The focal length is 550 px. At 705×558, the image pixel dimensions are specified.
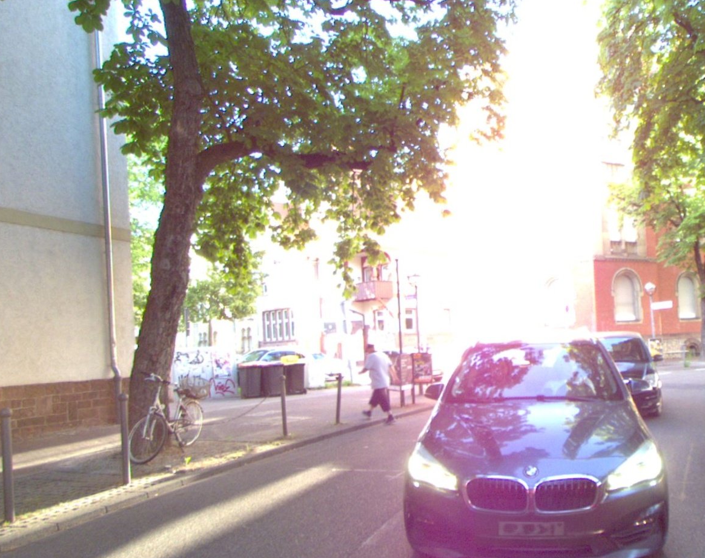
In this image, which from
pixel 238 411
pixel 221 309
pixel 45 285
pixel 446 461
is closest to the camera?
pixel 446 461

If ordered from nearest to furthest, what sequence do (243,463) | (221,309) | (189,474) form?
(189,474)
(243,463)
(221,309)

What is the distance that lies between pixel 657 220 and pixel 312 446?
2025 centimetres

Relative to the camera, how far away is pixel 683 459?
6.16 m

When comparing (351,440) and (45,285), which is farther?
(45,285)

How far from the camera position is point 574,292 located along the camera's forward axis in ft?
83.9

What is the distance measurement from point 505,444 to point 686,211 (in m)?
23.6

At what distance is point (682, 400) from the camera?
11403 millimetres

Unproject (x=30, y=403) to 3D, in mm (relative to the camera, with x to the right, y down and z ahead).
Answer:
(-5360, 2251, 11171)

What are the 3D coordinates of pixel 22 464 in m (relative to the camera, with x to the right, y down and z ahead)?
(-4.76, 2.85, 9.56)

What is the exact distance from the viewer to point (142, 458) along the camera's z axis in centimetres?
856

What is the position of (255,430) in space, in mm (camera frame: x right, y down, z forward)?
(-1741, 2986, 11349)

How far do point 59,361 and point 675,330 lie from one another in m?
26.4

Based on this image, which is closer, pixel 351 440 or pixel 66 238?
pixel 351 440

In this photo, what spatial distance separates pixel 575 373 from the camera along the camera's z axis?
15.8 ft

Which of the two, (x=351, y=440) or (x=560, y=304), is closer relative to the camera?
(x=351, y=440)

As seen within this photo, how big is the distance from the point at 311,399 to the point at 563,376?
13198mm

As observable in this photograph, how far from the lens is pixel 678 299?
26.2m

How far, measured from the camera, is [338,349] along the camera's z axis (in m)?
44.4

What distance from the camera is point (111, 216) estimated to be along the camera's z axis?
12949 mm

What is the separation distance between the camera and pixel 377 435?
10170mm

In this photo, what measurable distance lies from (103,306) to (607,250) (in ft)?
70.1

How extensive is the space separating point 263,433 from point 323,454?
2449 mm
